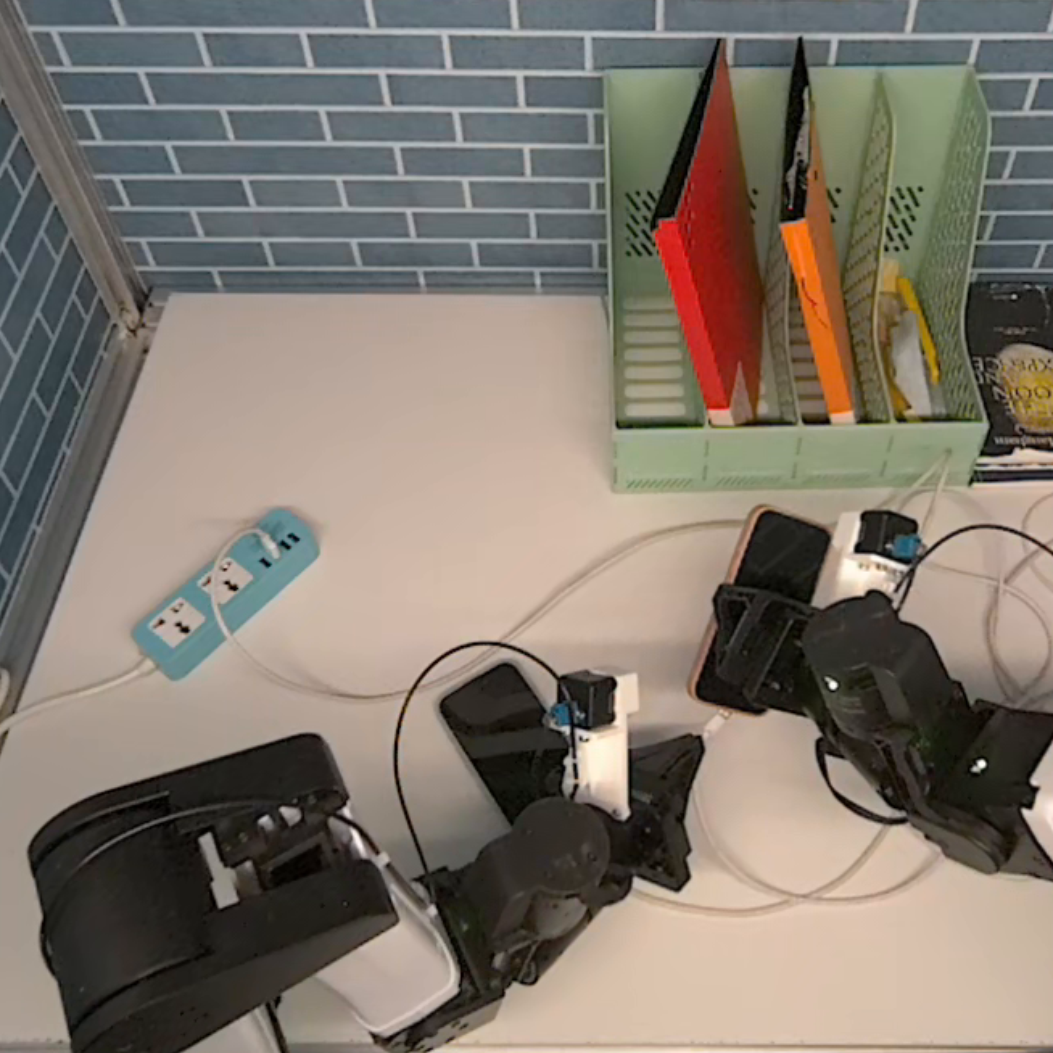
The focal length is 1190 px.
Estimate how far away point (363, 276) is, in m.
1.259
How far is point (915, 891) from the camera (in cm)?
85.6
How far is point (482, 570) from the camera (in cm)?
101.6
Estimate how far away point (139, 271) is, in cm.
125.2
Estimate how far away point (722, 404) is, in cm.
101.7
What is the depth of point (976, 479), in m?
1.080
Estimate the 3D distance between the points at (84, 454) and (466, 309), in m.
0.399
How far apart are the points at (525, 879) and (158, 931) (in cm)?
22.8
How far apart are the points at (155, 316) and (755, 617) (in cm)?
78.1
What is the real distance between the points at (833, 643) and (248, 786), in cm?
31.7
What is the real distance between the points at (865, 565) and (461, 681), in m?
0.365
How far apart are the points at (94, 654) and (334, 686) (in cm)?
20.4
